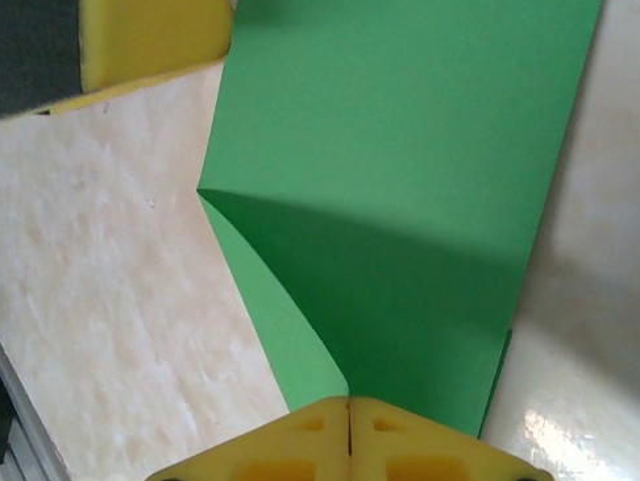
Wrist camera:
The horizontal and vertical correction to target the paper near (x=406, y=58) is 1 centimetre right and 5 centimetres up.
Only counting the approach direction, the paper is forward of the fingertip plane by 6 centimetres.
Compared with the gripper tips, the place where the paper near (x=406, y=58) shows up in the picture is higher.
